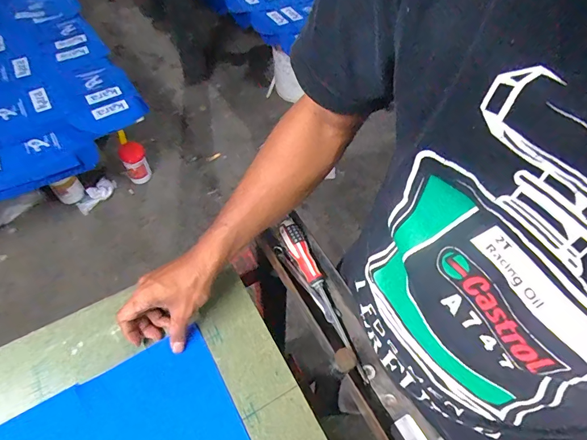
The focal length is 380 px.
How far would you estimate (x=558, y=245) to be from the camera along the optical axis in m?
0.19

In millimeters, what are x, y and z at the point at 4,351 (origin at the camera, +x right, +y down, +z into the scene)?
(-353, 161, 459)

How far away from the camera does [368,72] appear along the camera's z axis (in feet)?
1.01

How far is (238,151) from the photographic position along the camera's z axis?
1.83 metres

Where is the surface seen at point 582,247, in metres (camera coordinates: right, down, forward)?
(0.141, 0.013, 0.183)

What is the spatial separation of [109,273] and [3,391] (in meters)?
1.20

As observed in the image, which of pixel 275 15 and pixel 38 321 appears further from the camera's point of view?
pixel 275 15

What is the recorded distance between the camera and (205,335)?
48.2 cm

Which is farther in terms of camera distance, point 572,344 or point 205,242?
point 205,242

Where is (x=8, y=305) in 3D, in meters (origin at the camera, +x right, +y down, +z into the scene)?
(-0.999, 0.300, 1.317)

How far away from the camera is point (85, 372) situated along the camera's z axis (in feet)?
1.49

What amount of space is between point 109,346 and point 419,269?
15.46 inches

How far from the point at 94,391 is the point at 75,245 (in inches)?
48.83

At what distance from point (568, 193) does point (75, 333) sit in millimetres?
531

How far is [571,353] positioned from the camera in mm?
205

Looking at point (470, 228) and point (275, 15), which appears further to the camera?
point (275, 15)

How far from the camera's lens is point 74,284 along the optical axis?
1.47 m

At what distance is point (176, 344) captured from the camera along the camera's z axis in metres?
0.46

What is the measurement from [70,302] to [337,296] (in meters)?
1.33

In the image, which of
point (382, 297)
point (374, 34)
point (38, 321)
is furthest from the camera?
point (38, 321)

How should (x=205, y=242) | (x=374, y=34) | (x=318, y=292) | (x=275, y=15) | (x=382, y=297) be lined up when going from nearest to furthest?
(x=374, y=34)
(x=382, y=297)
(x=205, y=242)
(x=318, y=292)
(x=275, y=15)

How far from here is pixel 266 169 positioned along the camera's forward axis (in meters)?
0.43

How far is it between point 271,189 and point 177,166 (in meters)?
1.38
